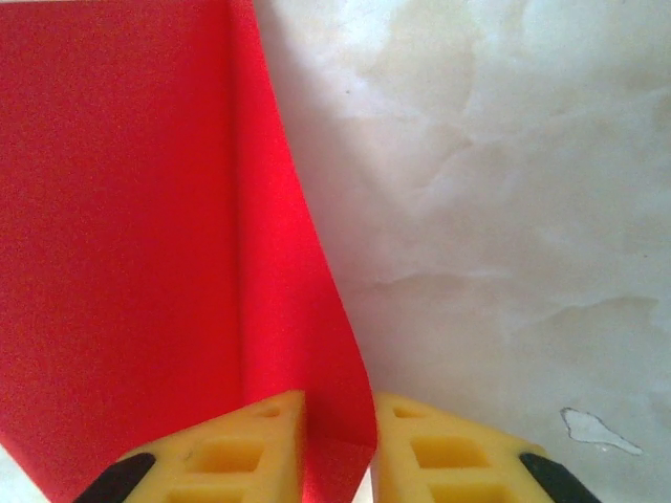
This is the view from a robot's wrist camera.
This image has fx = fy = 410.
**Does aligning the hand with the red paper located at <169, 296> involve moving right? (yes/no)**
No.

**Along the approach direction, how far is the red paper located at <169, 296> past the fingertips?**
18 mm.

